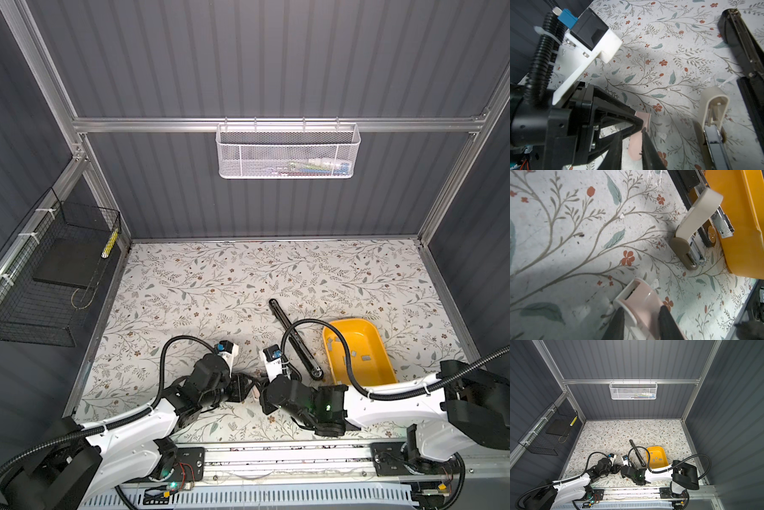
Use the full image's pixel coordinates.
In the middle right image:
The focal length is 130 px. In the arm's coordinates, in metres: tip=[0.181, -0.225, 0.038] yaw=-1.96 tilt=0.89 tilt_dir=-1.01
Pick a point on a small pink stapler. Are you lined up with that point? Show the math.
Small pink stapler: pixel (640, 304)
Spot straight below the gripper: (640, 314)
Gap right in the image ≈ 0.000 m
Gap up in the image ≈ 0.006 m
Image right, in the arm's axes = (cos(yaw), sin(yaw)) = (cos(-1.96), sin(-1.96)) = (-0.379, -0.925)
Image up, in the arm's axes = (-sin(yaw), cos(yaw)) = (0.925, -0.379)
Move = gap right × image right + gap up × image up = 0.000 × (-0.379, -0.925) + 0.006 × (0.925, -0.379) = (0.006, -0.002) m
New position = tip + move = (0.181, -0.225) + (0.006, -0.002) = (0.187, -0.227) m
Distance to move = √(0.006² + (-0.002)²) = 0.006 m
Lined up (within 0.02 m)? 0.006 < 0.02, so yes
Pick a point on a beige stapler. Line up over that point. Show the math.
Beige stapler: pixel (698, 213)
Spot straight below the gripper: (640, 314)
Gap right in the image ≈ 0.046 m
Gap up in the image ≈ 0.076 m
Image right, in the arm's axes = (cos(yaw), sin(yaw)) = (cos(-1.96), sin(-1.96)) = (-0.379, -0.925)
Image up, in the arm's axes = (-sin(yaw), cos(yaw)) = (0.925, -0.379)
Move = gap right × image right + gap up × image up = 0.046 × (-0.379, -0.925) + 0.076 × (0.925, -0.379) = (0.053, -0.071) m
New position = tip + move = (0.181, -0.225) + (0.053, -0.071) = (0.234, -0.296) m
Distance to move = √(0.053² + (-0.071)²) = 0.089 m
Lined up before moving (within 0.02 m)? 0.089 ≥ 0.02, so no
